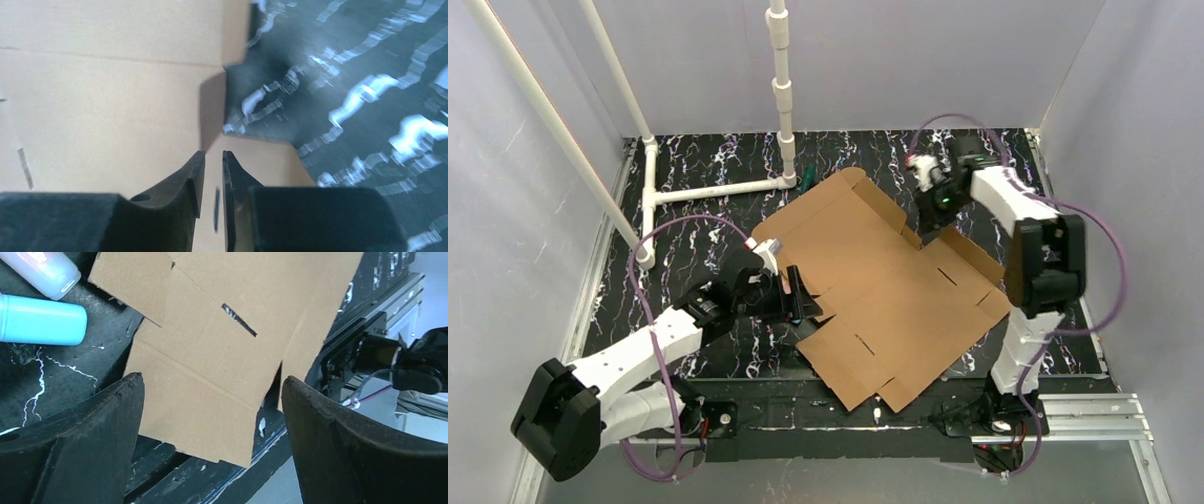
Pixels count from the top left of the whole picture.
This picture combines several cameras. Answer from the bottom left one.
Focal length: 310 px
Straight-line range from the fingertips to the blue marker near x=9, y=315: 104 millimeters.
